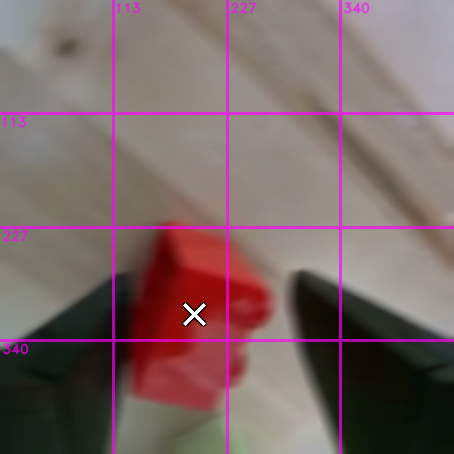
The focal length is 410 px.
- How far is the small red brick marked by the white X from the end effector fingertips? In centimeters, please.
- ~2.8 centimeters
